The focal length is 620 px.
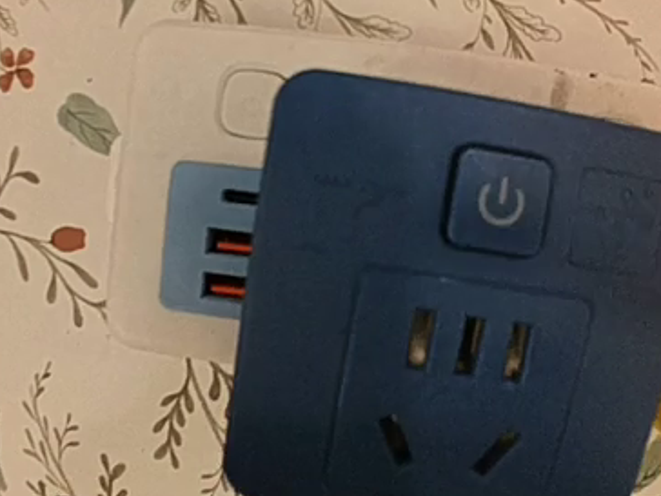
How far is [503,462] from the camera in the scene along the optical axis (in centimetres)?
7.8

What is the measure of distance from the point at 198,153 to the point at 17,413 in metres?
0.107

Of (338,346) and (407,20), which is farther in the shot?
(407,20)

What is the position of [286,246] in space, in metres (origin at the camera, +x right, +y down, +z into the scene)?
(-0.006, 0.000, 0.077)

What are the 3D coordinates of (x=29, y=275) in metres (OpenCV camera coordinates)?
(-0.089, 0.009, 0.169)

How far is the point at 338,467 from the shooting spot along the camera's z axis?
0.079 meters

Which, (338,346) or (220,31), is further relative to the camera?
(220,31)

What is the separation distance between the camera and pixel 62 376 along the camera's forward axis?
0.563 feet

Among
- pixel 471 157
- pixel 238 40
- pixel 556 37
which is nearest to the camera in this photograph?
pixel 471 157

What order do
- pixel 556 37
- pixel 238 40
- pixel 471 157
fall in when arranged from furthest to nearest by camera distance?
pixel 556 37 > pixel 238 40 > pixel 471 157

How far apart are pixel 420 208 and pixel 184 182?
0.075m

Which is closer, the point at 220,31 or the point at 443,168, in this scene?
the point at 443,168

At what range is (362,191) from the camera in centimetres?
7.6

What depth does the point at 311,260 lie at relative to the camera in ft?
0.253

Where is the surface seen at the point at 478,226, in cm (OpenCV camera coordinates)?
(1.8, -0.3, 7.5)

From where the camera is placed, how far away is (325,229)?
77mm

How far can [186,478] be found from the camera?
6.82 inches

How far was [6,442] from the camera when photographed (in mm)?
174

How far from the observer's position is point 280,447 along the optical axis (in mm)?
80

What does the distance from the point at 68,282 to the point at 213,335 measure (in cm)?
5.7

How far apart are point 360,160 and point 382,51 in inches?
2.61

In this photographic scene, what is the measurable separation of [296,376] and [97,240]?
0.110 m
